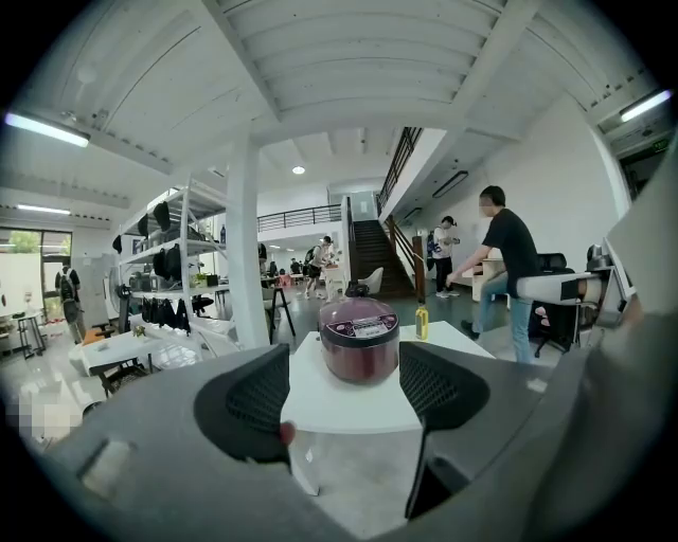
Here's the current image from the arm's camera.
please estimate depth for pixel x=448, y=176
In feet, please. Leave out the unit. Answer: 9.0
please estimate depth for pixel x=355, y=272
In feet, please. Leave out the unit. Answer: 10.5
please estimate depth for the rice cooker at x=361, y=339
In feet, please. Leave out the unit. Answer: 1.2
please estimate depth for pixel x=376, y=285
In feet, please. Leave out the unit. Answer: 5.6
